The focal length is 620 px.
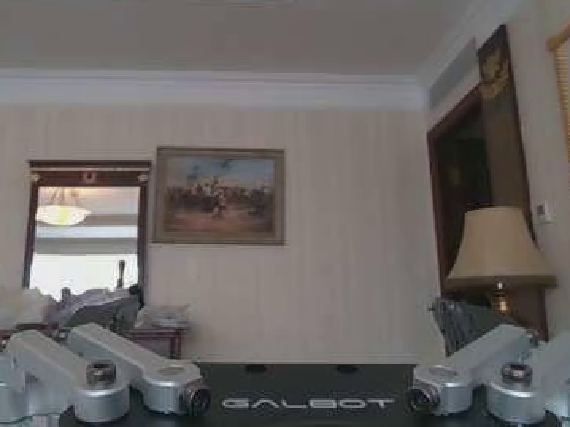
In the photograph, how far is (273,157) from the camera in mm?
3984

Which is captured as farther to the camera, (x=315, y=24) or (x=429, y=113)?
(x=429, y=113)

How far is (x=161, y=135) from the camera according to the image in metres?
3.933

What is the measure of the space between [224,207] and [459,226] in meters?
1.453

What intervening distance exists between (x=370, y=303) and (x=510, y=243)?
1.470m

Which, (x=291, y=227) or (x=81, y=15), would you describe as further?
(x=291, y=227)

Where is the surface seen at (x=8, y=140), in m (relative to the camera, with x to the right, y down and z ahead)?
(-1.739, -0.459, 3.807)

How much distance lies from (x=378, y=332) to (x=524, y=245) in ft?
4.923

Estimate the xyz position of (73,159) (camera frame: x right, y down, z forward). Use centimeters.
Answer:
(-132.3, -33.9, 382.4)

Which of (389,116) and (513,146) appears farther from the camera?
(389,116)

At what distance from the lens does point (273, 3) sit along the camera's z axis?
10.483 feet

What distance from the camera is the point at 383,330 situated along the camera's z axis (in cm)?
385.2

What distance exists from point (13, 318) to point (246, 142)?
173.0cm

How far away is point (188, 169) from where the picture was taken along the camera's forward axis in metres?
3.895

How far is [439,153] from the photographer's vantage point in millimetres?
3987

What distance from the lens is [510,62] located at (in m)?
2.970

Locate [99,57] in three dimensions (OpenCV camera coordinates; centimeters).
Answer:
(-114.4, -95.9, 372.1)

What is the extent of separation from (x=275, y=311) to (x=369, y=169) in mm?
1098

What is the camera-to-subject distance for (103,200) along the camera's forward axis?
12.303 feet

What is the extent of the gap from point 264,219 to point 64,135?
1.375m

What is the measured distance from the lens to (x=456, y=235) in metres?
3.890
